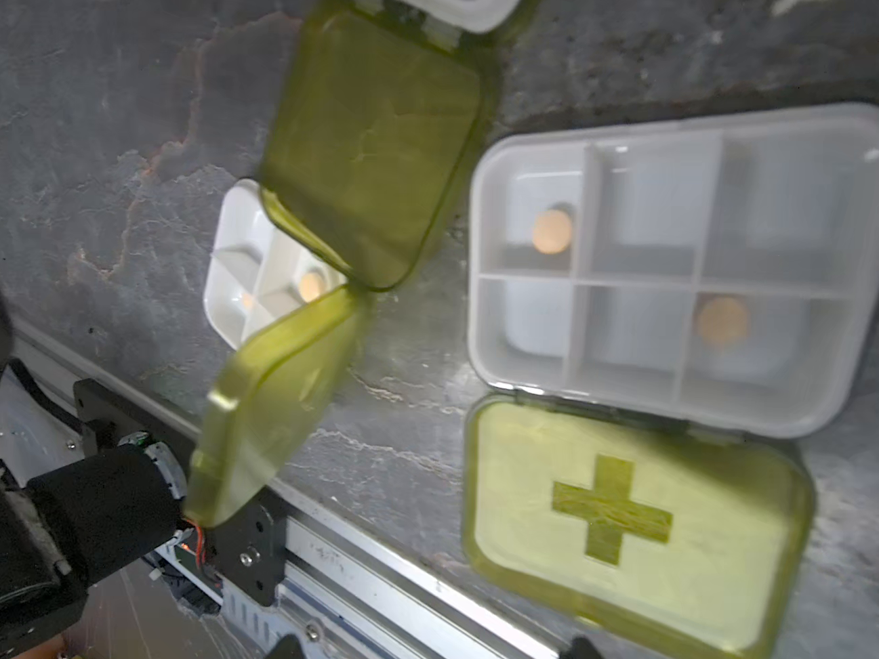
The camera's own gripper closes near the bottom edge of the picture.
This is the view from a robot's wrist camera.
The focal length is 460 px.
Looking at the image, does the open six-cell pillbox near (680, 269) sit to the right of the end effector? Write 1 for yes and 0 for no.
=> 1
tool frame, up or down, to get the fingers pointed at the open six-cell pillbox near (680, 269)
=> up
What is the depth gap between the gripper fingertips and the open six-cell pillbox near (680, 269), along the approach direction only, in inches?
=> 2.0 inches
